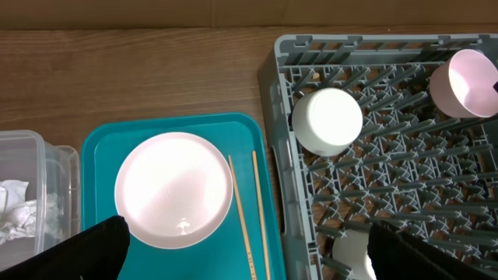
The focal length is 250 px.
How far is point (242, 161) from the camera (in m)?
0.457
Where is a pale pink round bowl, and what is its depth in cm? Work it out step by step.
Position in the image: (464, 78)
Edges: (463, 50), (463, 117)
Span in pixels = 117 - 50 = 67 px
True span: about 11.4 cm
Distance = focal length * true span / span in pixels = 250 * 11.4 / 67 = 42.5 cm
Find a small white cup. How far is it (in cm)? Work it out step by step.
Position in the image: (327, 116)
Edges: (313, 92), (342, 150)
Span in pixels = sqrt((342 - 313)^2 + (150 - 92)^2) = 65 px
True span: about 10.4 cm
Distance = focal length * true span / span in pixels = 250 * 10.4 / 65 = 40.0 cm
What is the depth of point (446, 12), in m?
0.568
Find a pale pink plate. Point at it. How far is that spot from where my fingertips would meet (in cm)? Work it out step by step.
Where the fingertips would meet: pixel (247, 230), depth: about 9.5 cm
Pale pink plate: pixel (173, 190), depth: about 42.6 cm
Ahead = object depth - fingertip depth = 42.6 - 9.5 = 33.1 cm
Right of the fingertips: about -12.7 cm
Down from the fingertips: about 4.9 cm
Total distance = sqrt(ahead^2 + right^2 + down^2) = sqrt(33.1^2 + (-12.7)^2 + 4.9^2) = 35.8 cm
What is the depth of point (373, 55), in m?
0.493
